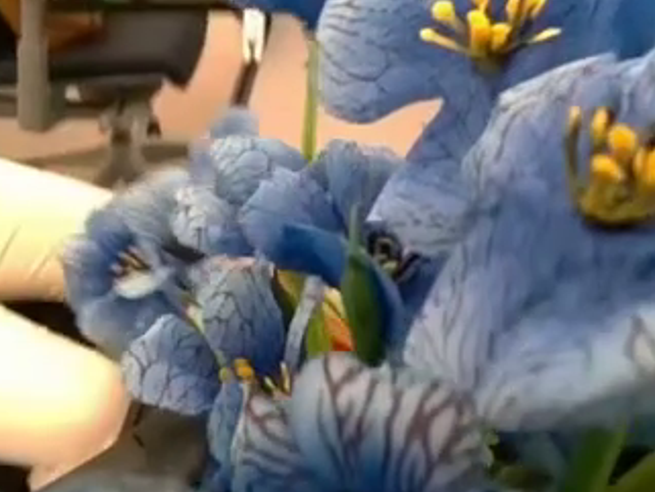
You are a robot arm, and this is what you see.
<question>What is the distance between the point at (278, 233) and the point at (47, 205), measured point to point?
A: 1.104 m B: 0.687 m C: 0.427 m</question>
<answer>B</answer>
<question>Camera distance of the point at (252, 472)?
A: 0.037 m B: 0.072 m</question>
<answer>B</answer>
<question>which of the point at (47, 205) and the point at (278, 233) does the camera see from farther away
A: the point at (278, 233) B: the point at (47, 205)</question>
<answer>B</answer>
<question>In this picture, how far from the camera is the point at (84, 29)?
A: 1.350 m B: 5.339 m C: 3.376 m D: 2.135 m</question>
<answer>A</answer>
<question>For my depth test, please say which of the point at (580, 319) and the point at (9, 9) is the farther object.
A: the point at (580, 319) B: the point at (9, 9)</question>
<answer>B</answer>
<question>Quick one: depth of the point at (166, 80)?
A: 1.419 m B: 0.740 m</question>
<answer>A</answer>
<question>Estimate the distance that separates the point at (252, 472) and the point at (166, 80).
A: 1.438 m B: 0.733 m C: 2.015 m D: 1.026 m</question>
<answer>A</answer>
